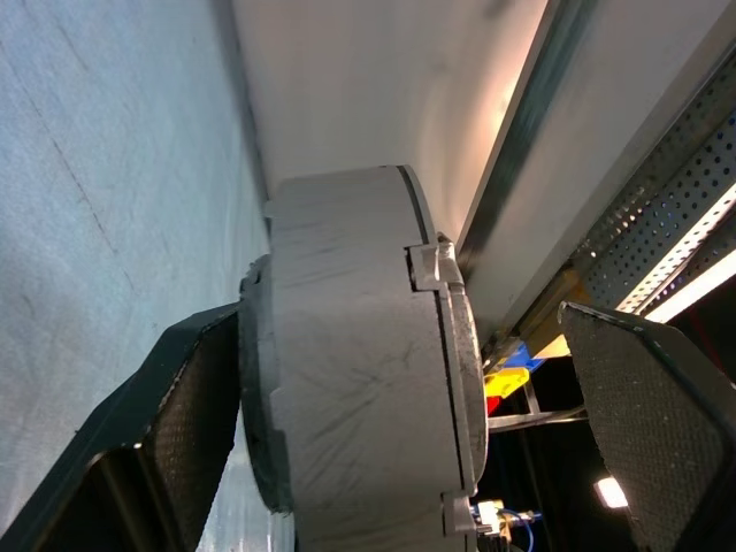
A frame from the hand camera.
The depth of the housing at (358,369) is 0.074 meters.
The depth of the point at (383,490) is 0.073 meters.
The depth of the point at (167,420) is 0.064 meters.
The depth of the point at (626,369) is 0.080 meters.
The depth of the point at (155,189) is 0.269 meters.
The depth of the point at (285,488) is 0.075 meters.
